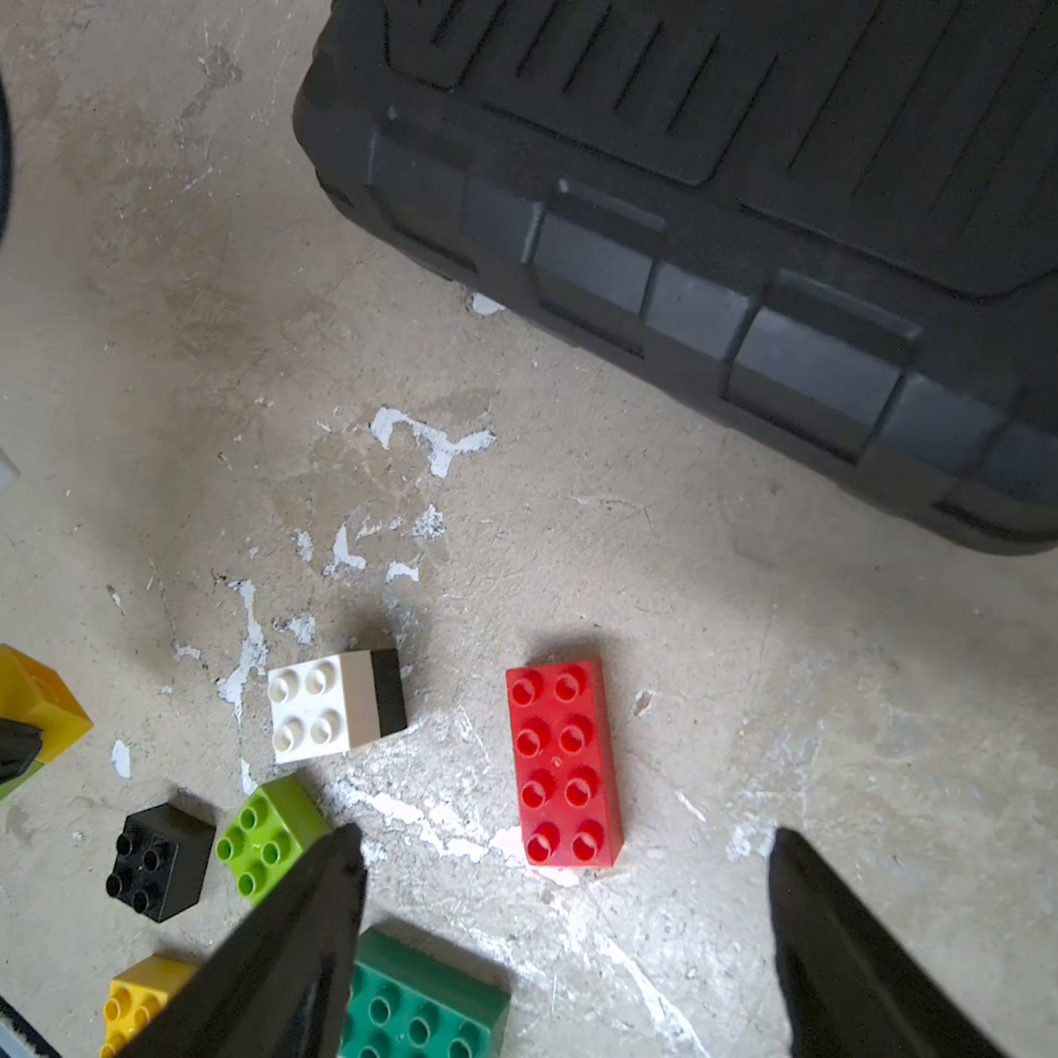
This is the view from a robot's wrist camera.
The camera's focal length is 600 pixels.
Q: open gripper how much for the red brick?
A: 1.4 in.
Q: Depth estimate for the red brick, please.
A: 8.1 in.
